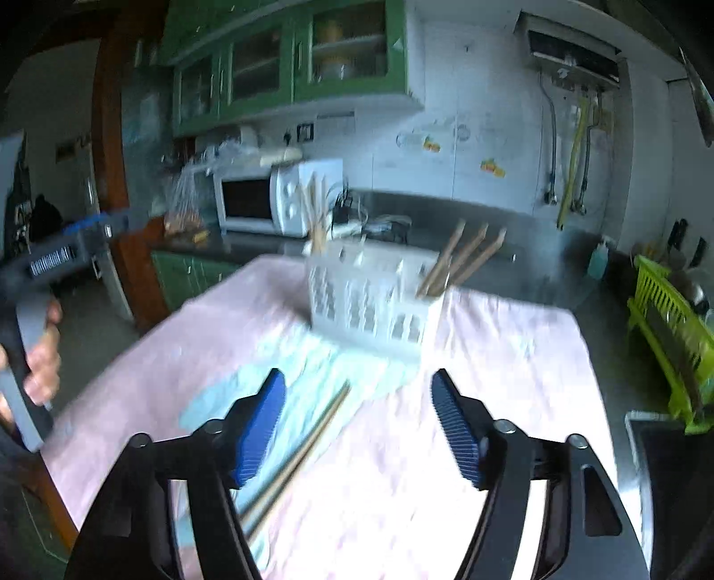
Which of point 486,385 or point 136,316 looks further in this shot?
point 136,316

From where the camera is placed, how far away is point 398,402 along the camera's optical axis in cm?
32.3

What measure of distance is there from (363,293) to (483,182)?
84.0cm

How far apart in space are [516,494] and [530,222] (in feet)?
3.578

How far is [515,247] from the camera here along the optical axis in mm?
886

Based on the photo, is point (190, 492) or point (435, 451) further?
point (435, 451)

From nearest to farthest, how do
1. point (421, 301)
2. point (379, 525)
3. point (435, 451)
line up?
point (379, 525), point (435, 451), point (421, 301)

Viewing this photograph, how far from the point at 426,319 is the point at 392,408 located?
11.7 cm

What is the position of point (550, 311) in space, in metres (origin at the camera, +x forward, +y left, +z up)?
(0.481, -0.416, -0.017)

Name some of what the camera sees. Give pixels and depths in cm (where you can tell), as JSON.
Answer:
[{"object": "white slotted utensil holder", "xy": [370, 294], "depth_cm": 34.6}, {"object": "pink cloth", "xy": [491, 348], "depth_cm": 40.1}, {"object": "lime-green dish rack", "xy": [677, 328]}, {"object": "white microwave", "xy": [277, 200], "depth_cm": 82.3}]

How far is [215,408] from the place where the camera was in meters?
0.302

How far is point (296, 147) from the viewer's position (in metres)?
1.001

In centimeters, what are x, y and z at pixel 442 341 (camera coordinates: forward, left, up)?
(41.9, -13.8, -6.1)

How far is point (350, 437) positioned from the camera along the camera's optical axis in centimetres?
28.1

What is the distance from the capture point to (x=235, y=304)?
1.681 feet

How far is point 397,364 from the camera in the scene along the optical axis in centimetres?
37.9

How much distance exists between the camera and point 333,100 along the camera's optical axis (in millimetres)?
706

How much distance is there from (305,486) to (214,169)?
1065 millimetres
